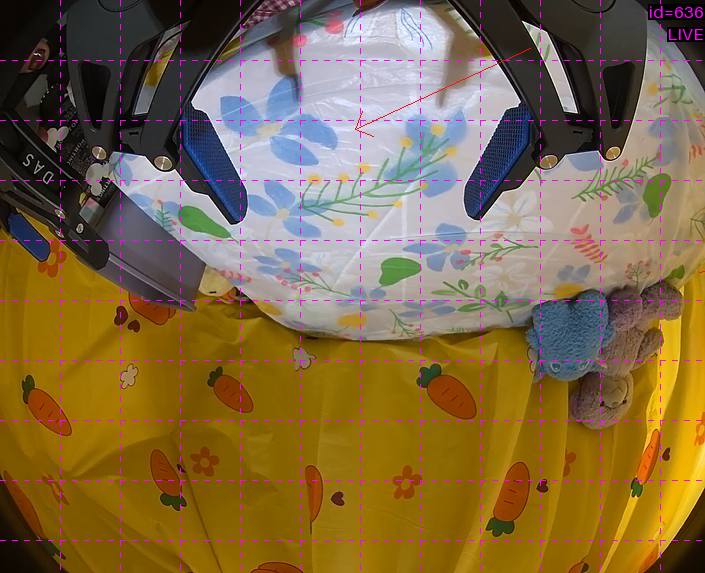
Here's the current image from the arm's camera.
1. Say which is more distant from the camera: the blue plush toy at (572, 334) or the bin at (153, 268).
The blue plush toy.
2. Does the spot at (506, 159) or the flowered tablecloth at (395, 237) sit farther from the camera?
The flowered tablecloth at (395, 237).
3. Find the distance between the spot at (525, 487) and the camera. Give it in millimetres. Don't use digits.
Three hundred sixty-nine millimetres.
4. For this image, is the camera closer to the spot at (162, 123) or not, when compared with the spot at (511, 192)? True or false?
True.
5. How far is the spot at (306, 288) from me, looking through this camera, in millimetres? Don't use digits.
Four hundred sixty-seven millimetres.
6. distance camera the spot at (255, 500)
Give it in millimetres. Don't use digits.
Four hundred ninety-one millimetres.
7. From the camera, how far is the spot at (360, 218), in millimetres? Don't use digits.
Two hundred ninety-eight millimetres.
